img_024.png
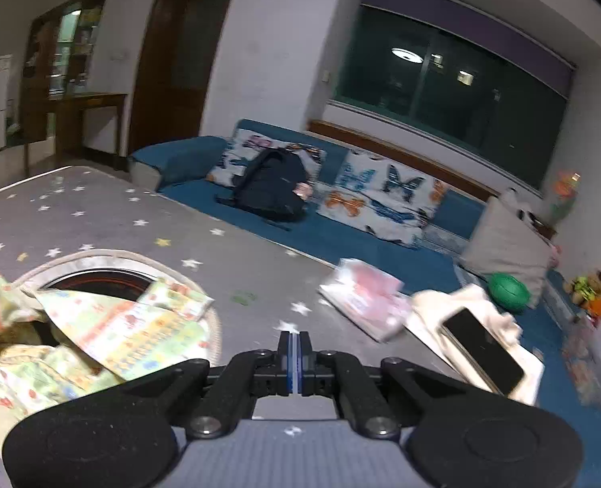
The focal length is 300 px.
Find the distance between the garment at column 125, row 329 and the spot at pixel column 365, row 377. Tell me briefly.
Approximately 0.8 ft.
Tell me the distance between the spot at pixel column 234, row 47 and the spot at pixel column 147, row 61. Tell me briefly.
About 3.0 ft, straight-line.
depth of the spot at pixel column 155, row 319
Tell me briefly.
About 0.9 ft from the camera.
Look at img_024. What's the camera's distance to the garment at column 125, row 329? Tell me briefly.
The camera is 0.8 ft from the garment at column 125, row 329.
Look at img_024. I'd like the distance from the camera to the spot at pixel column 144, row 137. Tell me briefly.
7.9 ft from the camera.
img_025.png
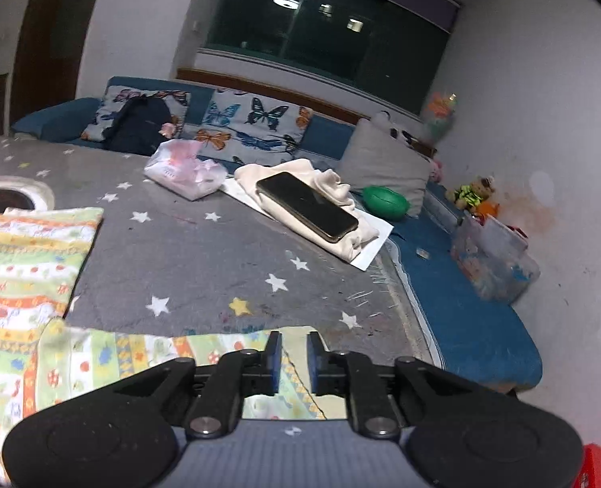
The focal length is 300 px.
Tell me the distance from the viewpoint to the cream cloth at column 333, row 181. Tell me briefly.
Around 1.6 ft.
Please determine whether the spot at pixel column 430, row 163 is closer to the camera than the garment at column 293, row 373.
No.
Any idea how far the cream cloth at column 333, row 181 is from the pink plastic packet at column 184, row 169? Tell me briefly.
0.8 ft
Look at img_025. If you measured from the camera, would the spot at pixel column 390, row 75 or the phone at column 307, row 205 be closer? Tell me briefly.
The phone at column 307, row 205 sits closer.
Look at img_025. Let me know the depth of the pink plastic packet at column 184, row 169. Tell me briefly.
1.3 ft, roughly.
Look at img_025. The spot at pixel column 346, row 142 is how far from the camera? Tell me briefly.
Maybe 5.9 ft.
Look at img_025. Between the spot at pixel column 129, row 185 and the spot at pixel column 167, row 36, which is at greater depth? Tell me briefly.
The spot at pixel column 167, row 36 is the more distant one.
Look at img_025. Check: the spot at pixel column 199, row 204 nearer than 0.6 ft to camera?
No.
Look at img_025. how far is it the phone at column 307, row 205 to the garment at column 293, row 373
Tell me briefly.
Roughly 0.9 ft.
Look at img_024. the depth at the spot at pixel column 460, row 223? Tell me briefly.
About 5.3 ft.
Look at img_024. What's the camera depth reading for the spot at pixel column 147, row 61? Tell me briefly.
It's about 6.6 ft away.
